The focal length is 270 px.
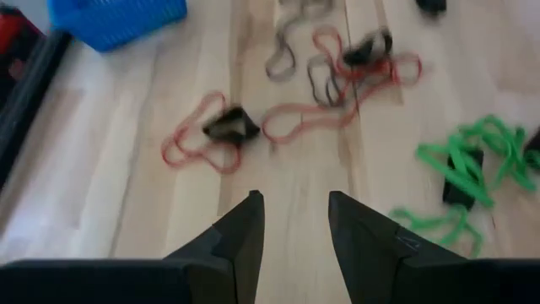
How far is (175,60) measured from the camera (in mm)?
325

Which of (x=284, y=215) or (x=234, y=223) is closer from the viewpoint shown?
(x=234, y=223)

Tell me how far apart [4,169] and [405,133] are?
1.321ft

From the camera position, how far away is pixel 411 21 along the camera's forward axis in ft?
1.009

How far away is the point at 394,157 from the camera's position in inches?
9.55

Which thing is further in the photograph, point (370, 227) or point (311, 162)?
point (311, 162)

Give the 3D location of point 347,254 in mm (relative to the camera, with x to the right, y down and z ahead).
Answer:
(23, 31, 85)

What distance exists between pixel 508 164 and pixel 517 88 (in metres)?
0.086

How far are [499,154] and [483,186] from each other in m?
0.049

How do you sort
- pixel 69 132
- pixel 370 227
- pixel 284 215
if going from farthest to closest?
1. pixel 69 132
2. pixel 284 215
3. pixel 370 227

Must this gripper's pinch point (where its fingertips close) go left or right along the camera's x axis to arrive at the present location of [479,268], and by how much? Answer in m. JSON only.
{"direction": "right", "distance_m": 0.019}

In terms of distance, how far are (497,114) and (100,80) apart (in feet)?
1.387

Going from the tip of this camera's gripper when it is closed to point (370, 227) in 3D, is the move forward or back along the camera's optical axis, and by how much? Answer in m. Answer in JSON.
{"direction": "back", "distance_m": 0.036}

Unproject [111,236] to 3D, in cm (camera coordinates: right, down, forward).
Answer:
(-14.4, 7.3, 24.3)

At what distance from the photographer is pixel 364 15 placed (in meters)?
0.320

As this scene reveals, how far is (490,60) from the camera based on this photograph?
0.274m

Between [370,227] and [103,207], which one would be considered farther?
[103,207]

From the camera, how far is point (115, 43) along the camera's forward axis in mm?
339

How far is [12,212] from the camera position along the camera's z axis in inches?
10.39

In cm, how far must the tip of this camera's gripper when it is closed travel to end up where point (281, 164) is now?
14.4

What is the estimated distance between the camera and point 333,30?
315 millimetres

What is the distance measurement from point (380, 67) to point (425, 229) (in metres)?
0.165

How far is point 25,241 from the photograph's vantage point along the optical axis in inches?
9.83

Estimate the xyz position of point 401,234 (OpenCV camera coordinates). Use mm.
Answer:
(33, 20, 69)

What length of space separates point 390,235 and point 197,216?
0.658ft

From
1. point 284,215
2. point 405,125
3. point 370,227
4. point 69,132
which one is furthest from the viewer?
point 69,132

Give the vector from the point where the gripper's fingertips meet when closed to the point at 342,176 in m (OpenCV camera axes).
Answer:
(0.052, 0.000, 0.132)
